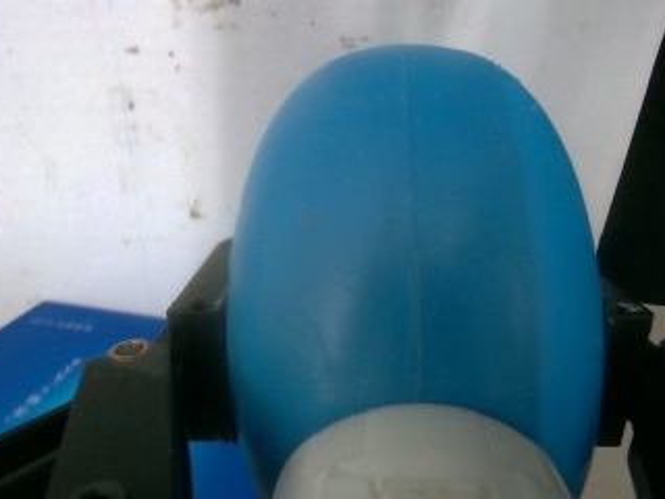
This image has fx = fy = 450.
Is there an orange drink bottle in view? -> Nope
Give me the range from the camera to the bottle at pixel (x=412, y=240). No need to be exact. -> Approx. 0.07 m
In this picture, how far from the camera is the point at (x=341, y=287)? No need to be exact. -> Approx. 0.07 m
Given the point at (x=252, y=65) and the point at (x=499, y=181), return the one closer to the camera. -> The point at (x=499, y=181)
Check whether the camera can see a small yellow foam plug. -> Nope
